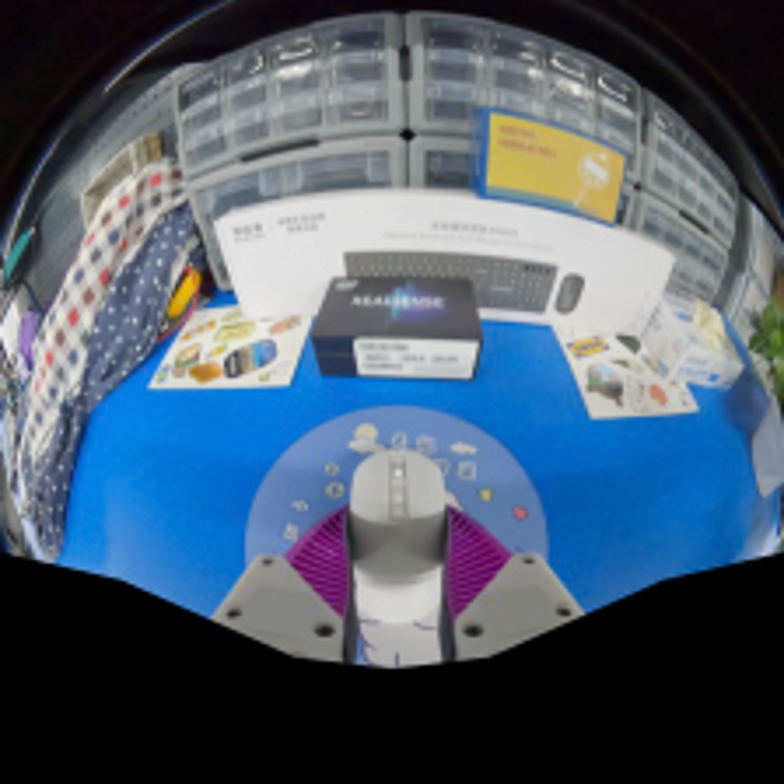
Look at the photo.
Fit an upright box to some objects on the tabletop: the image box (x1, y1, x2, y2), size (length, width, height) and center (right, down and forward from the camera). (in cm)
1. black RealSense box: [312, 276, 483, 378]; [14.1, 8.9, 5.5]; [0.6, -5.9, 28.5] cm

